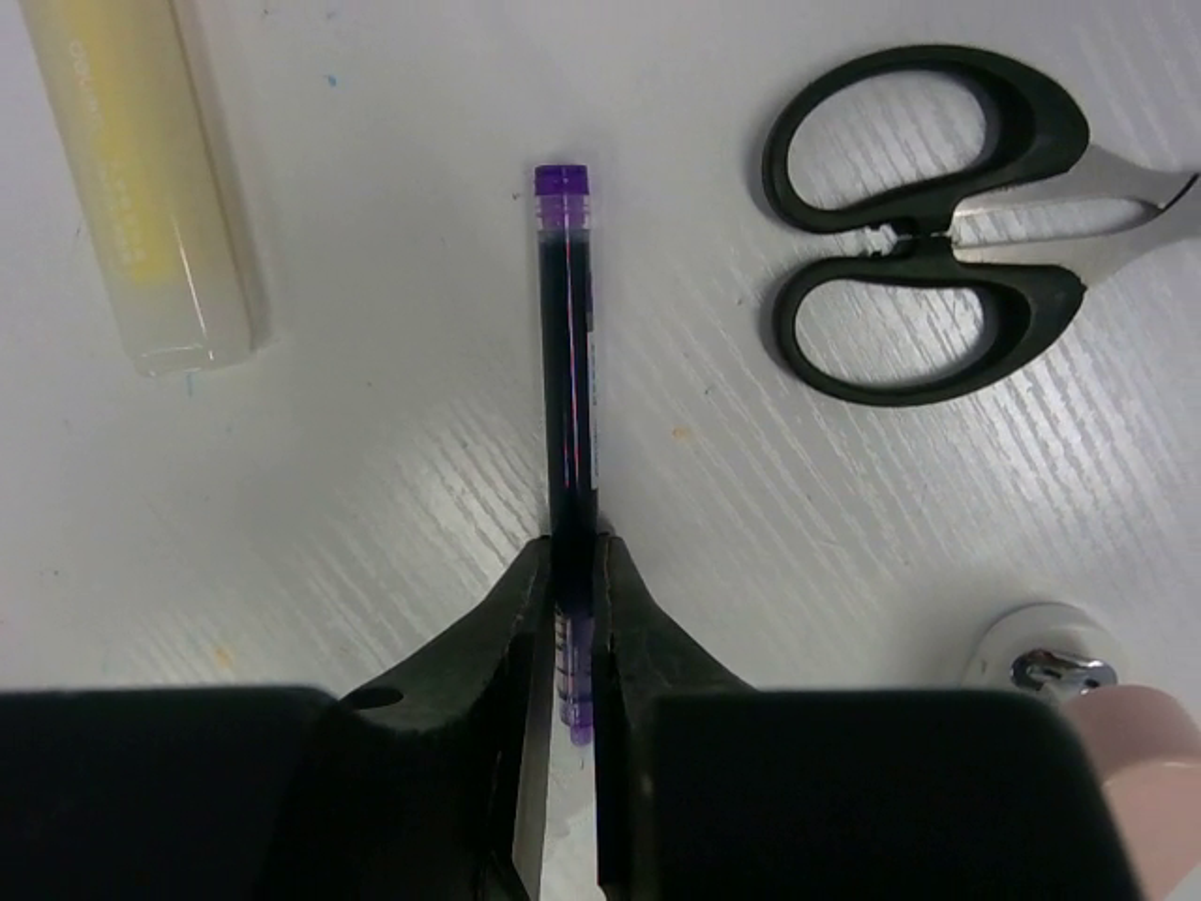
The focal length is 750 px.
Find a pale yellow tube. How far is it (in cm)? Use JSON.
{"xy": [151, 190], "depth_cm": 12.6}
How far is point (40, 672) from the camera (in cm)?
16.8
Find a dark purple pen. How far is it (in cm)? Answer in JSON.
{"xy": [565, 340], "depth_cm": 13.3}
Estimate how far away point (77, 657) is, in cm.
16.6
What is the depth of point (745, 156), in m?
0.124
